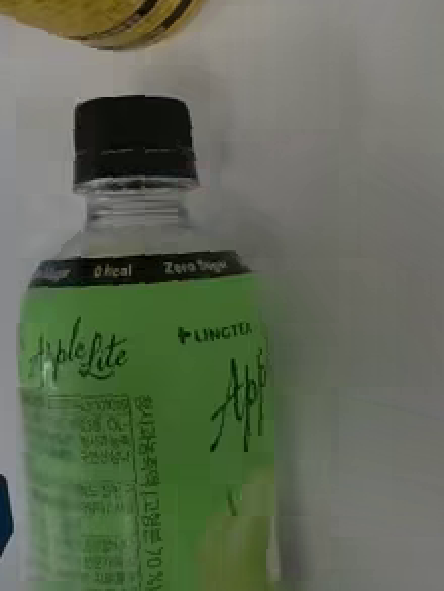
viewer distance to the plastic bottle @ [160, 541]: 0.183 metres
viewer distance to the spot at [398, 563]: 0.220 metres
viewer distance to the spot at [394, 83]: 0.209 metres
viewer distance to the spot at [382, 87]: 0.211 metres
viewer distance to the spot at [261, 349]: 0.200 metres
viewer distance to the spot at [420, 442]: 0.214 metres
